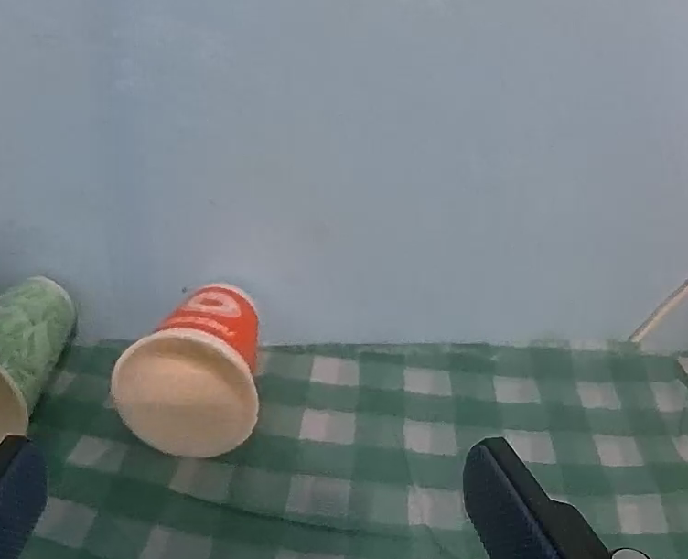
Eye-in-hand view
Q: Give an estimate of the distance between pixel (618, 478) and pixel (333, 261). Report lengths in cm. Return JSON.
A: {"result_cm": 24.8}
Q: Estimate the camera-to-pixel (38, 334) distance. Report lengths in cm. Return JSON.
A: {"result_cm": 33.0}
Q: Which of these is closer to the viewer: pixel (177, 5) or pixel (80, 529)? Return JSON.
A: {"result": "pixel (80, 529)"}
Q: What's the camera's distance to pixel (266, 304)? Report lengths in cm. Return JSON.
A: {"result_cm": 41.4}
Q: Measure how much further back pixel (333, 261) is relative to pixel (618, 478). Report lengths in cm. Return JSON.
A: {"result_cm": 7.7}
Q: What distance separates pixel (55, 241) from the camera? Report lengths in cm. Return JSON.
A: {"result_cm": 38.0}
